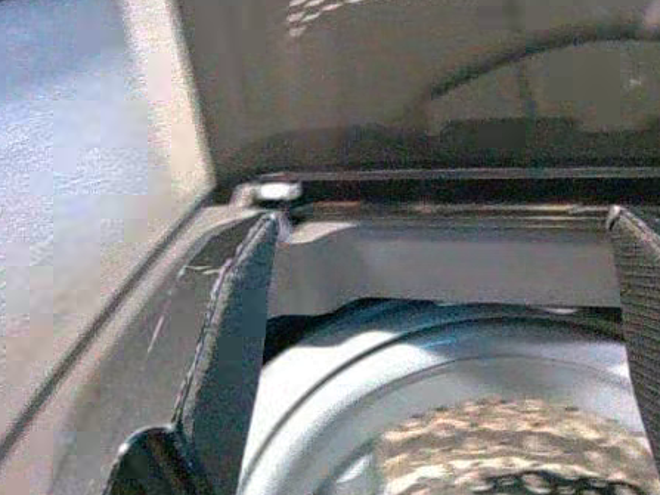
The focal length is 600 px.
The distance between the lens and the spot at x=256, y=113 is 45 centimetres.
Of the spot at x=222, y=198 and the spot at x=479, y=423, the lower depth value goes to the spot at x=222, y=198.
From the lens, the spot at x=291, y=356 is about 48 centimetres away.
Of the spot at x=470, y=105 and the spot at x=56, y=11, the one nearer the lens is the spot at x=470, y=105.
The spot at x=222, y=384 sits 8 centimetres from the camera.
The distance of the spot at x=256, y=113 from the spot at x=291, y=356 is about 19 centimetres.
Measured in 3D, the distance from the spot at x=222, y=198 to the spot at x=56, y=11 is 22 centimetres.
